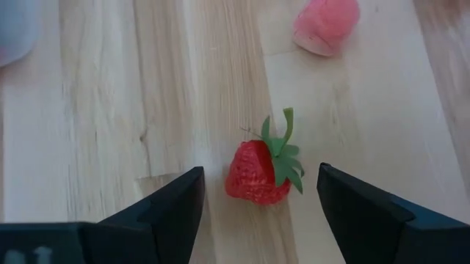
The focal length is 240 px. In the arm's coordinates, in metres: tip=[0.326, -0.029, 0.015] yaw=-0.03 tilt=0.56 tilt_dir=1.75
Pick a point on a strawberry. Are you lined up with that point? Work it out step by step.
Strawberry: pixel (261, 170)
Going straight down, the gripper lands at: (259, 175)
Error right in the picture ≈ 0.001 m
Error up in the picture ≈ 0.002 m
Picture right, in the arm's axes = (cos(yaw), sin(yaw)) = (cos(-0.03), sin(-0.03)) = (1.000, -0.030)
Picture up, in the arm's axes = (-sin(yaw), cos(yaw)) = (0.030, 1.000)
Move = error right × picture right + error up × picture up = 0.001 × (1.000, -0.030) + 0.002 × (0.030, 1.000) = (0.001, 0.002) m
Target = tip + move = (0.326, -0.029) + (0.001, 0.002) = (0.327, -0.027) m
Length of the move = √(0.001² + 0.002²) = 0.002 m
Lined up (within 0.02 m)? 0.002 < 0.02, so yes
